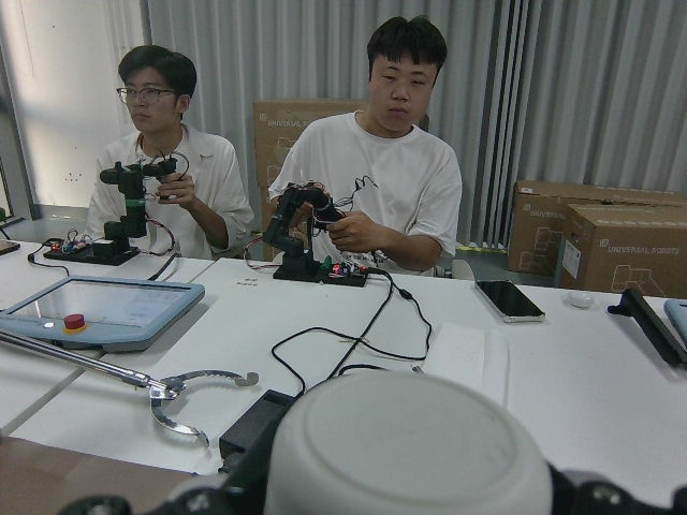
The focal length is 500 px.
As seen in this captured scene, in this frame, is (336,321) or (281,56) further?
(281,56)

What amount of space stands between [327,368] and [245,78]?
283.1 centimetres

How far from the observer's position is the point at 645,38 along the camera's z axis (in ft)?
9.177

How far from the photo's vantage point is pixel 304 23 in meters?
3.029

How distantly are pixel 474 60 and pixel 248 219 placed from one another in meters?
2.029

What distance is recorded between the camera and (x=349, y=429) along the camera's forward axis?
116 millimetres

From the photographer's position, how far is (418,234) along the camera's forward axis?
1390 mm

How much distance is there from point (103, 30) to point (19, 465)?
345.3 cm

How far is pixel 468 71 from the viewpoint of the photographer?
9.863ft

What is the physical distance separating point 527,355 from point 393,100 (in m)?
0.757

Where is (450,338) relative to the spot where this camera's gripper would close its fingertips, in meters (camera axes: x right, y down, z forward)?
(0.164, 0.079, 0.682)

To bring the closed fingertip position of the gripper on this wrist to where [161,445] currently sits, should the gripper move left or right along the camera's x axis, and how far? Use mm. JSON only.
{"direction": "left", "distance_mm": 235}

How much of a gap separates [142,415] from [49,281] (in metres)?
0.536

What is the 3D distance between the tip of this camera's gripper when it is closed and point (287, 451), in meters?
0.056

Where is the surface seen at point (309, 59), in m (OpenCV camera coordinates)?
(-0.224, -1.229, 3.097)

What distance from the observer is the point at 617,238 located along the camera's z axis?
2325 mm

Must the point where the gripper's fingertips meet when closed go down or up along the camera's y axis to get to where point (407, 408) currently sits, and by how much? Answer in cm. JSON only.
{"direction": "up", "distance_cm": 2.0}

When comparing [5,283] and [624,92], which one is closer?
[5,283]

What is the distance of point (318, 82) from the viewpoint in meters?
3.141

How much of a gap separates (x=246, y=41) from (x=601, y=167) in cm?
234.3

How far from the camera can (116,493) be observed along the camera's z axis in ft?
1.451

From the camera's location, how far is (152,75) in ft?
4.428

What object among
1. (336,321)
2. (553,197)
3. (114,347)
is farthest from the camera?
(553,197)

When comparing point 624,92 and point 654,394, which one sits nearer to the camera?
point 654,394

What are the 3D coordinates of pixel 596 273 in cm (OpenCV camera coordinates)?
(120.0, 7.4, 239.0)

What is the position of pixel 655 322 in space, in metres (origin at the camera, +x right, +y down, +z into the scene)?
(0.524, 0.110, 0.842)

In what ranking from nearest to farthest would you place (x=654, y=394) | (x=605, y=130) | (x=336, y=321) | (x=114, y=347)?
(x=654, y=394)
(x=114, y=347)
(x=336, y=321)
(x=605, y=130)
